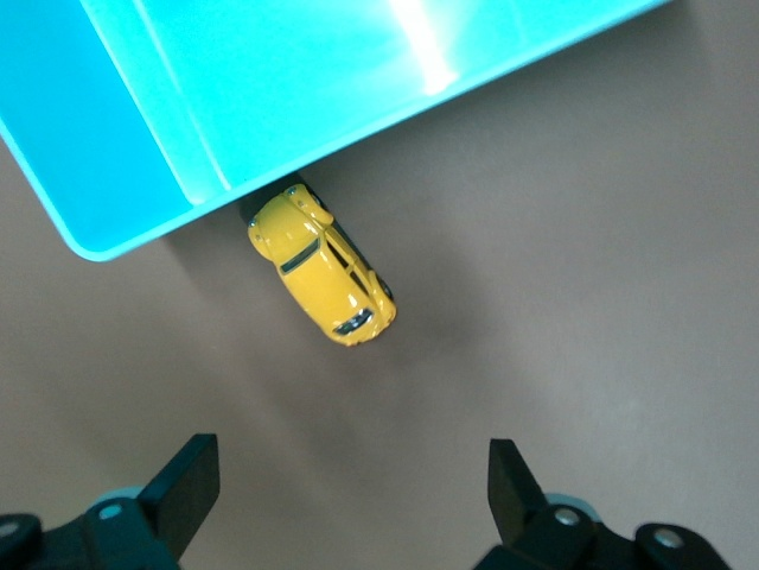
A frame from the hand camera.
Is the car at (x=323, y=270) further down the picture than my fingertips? no
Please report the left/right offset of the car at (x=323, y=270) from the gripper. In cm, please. 2.4 centimetres to the left
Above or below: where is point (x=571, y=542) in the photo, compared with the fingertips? below
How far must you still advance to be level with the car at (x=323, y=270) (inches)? approximately 4.1 inches
